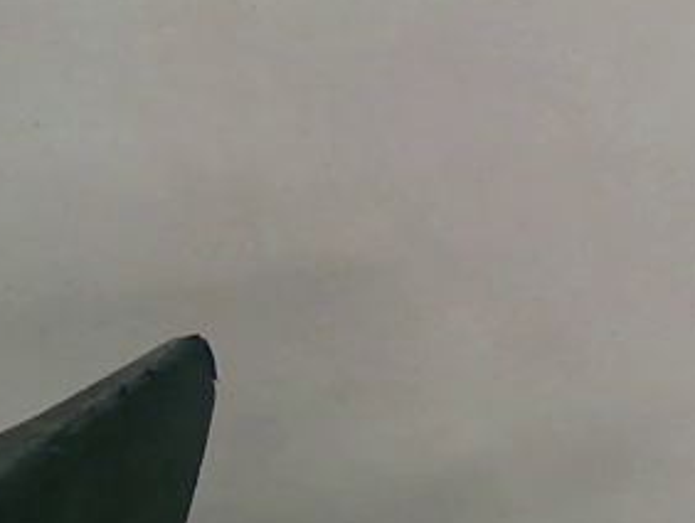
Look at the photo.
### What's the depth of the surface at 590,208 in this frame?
about 26.6 centimeters

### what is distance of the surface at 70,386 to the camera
about 23.0 centimeters

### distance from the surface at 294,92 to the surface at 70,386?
about 8.8 centimeters

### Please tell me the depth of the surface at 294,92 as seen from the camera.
about 25.4 centimeters

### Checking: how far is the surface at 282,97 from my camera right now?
about 25.3 centimeters

